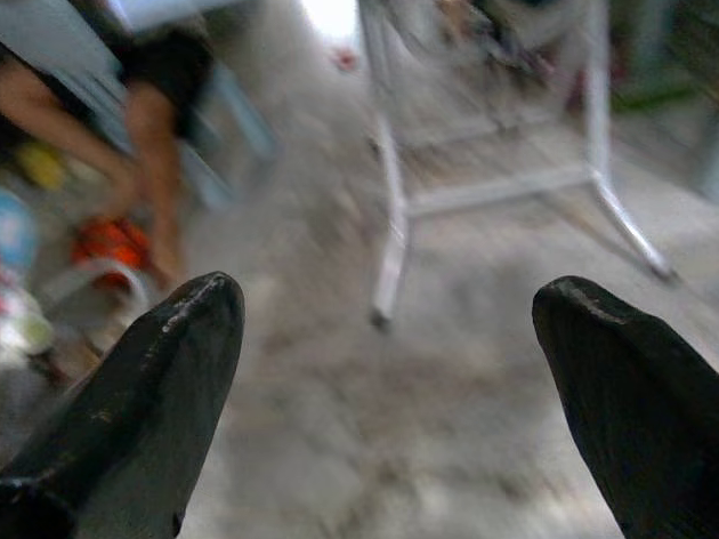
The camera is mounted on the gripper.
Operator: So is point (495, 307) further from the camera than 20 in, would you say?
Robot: yes
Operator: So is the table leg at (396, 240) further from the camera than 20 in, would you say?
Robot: yes
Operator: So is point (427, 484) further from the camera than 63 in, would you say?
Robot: no
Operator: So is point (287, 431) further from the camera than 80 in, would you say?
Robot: no
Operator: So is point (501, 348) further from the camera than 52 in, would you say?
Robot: no
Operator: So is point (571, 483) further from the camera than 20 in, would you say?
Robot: yes
